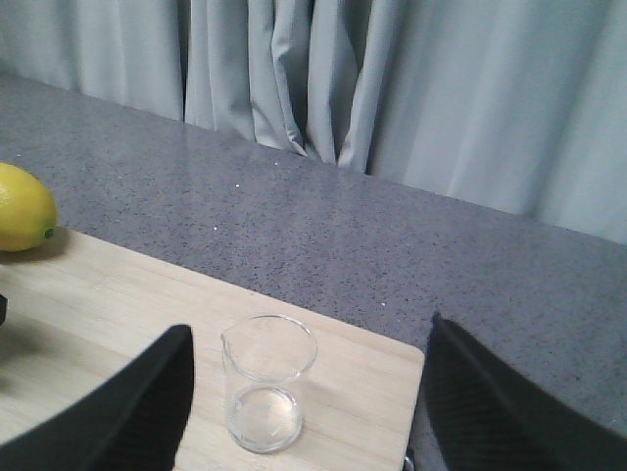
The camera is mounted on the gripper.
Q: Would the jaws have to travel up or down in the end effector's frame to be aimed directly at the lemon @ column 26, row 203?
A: down
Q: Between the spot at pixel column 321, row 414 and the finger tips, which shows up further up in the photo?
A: the finger tips
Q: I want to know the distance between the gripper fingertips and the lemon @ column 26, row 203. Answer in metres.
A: 0.328m
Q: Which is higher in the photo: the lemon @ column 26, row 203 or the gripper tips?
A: the lemon @ column 26, row 203
